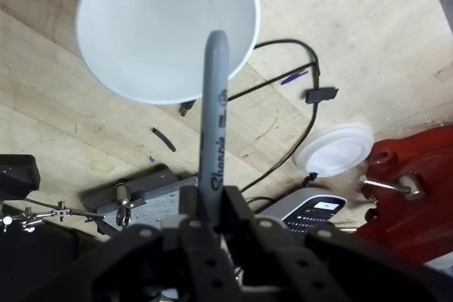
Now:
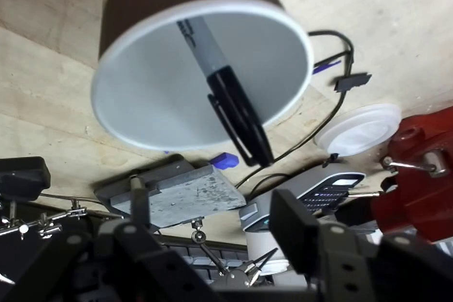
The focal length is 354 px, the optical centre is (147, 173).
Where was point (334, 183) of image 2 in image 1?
[315, 205]
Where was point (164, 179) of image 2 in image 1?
[150, 190]
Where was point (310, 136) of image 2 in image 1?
[289, 154]
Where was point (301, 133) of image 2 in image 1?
[280, 150]
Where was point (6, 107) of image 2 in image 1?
[3, 96]
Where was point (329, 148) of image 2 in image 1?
[307, 166]
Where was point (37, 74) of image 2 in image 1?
[33, 63]
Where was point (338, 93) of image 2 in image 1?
[310, 107]
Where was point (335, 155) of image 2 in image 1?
[314, 174]
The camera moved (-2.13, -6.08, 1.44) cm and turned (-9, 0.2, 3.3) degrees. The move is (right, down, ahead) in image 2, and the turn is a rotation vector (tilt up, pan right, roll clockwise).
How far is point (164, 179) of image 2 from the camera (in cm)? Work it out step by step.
In image 1: (150, 190)
Lens distortion: small
With the camera's turn undone = (150, 190) rotated by (9, -0.2, -3.3) degrees = (148, 134)
Shift in y = 134 - 179 = -45 px
Pixels from centre = 134 - 173 = -39 px
Depth = (focal length × move down - pixels from centre × move ahead) / shift = (354 × (-6.08) - (-39) × 1.44) / (-45) = (-2152.32 - (-56.16)) / (-45) = -2096.16 / (-45) = 46.6 cm
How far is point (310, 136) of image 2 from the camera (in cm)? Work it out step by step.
In image 1: (289, 154)
Lens distortion: small
With the camera's turn undone = (289, 154) rotated by (9, -0.2, -3.3) degrees = (288, 89)
Shift in y = 89 - 136 = -47 px
Pixels from centre = 89 - 173 = -84 px
Depth = (focal length × move down - pixels from centre × move ahead) / shift = (354 × (-6.08) - (-84) × 1.44) / (-47) = (-2152.32 - (-120.96)) / (-47) = -2031.36 / (-47) = 43.2 cm
